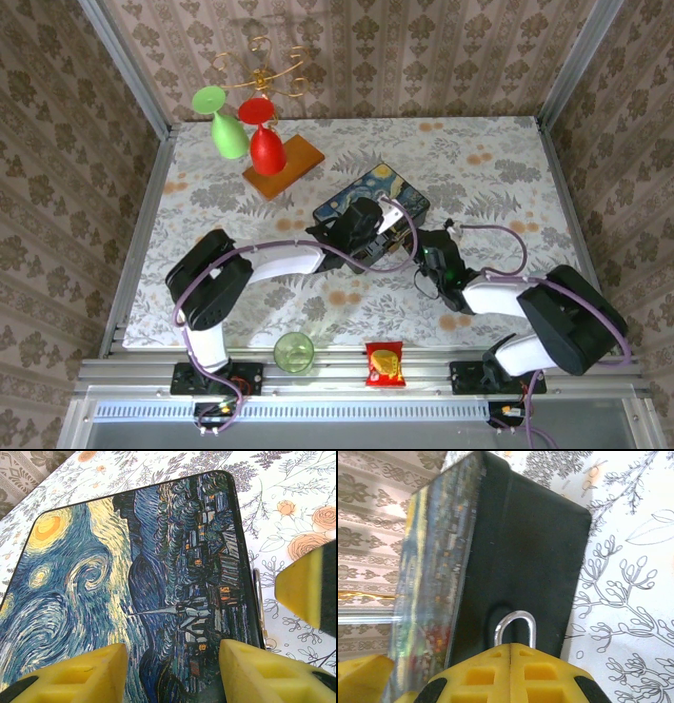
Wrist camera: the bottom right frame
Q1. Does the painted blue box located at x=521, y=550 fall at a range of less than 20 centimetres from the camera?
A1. Yep

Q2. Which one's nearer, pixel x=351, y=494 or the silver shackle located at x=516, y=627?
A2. The silver shackle located at x=516, y=627

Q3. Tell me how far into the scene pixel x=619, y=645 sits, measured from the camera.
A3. 11.4 centimetres

